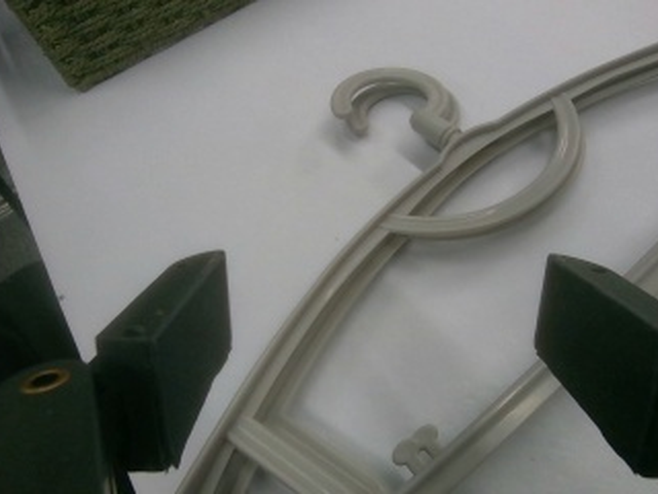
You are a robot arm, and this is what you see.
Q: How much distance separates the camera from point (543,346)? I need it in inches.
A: about 3.8 in
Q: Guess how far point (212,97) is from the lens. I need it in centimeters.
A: about 30.7 cm
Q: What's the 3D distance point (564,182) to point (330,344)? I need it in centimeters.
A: about 13.5 cm
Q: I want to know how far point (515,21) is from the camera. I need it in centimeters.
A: about 30.0 cm
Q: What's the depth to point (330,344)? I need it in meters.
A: about 0.194 m
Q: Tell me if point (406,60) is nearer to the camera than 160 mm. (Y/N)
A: N
